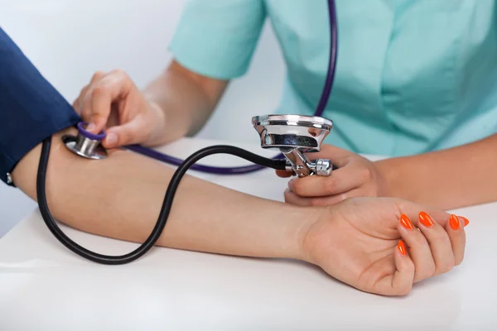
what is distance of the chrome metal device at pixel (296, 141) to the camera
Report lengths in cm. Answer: Roughly 77.9 cm.
